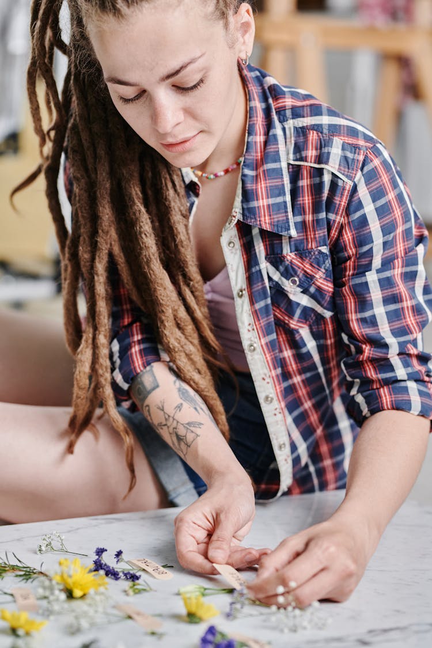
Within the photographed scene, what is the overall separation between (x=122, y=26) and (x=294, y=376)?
620 millimetres

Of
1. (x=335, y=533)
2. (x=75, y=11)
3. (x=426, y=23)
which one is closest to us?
(x=335, y=533)

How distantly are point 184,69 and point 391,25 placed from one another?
303cm

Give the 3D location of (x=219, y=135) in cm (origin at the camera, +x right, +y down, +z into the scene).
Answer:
(0, -28, 113)

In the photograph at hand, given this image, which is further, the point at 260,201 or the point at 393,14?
the point at 393,14

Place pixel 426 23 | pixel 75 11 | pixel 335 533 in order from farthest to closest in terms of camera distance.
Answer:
pixel 426 23 → pixel 75 11 → pixel 335 533

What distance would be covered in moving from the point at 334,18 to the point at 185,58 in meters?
3.06

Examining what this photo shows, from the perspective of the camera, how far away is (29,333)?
1.56 metres

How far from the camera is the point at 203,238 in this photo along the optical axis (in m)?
1.34

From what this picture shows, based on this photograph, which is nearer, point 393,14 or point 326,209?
point 326,209

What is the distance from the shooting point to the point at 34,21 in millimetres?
1261

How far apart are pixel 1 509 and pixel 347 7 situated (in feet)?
12.7

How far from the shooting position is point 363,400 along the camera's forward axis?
3.88 ft

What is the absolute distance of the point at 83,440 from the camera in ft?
4.25

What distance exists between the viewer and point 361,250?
3.86ft

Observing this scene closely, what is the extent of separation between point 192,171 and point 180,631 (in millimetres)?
766

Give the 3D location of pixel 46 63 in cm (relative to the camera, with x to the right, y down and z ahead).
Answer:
(-28, -43, 125)

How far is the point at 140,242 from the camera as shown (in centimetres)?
125

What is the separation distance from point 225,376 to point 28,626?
0.68m

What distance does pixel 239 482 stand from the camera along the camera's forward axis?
42.5 inches

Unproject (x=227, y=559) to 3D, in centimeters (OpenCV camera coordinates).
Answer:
(1, 30, 97)

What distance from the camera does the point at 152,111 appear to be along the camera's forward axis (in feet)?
3.45

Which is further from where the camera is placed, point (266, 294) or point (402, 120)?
point (402, 120)
